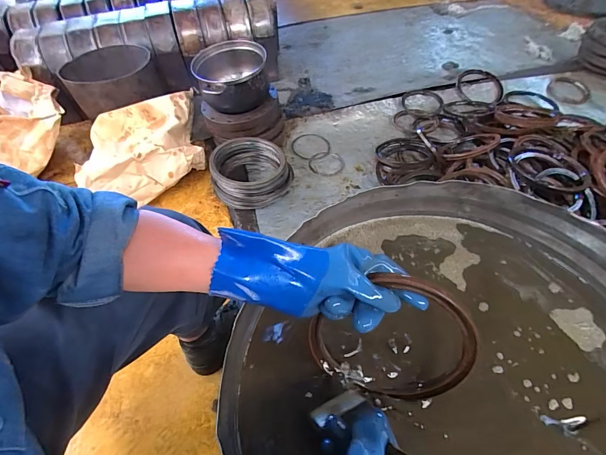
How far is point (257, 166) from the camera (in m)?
0.95
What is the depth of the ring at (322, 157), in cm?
110.9
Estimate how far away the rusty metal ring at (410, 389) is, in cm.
39.0
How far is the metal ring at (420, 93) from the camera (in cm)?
125.1
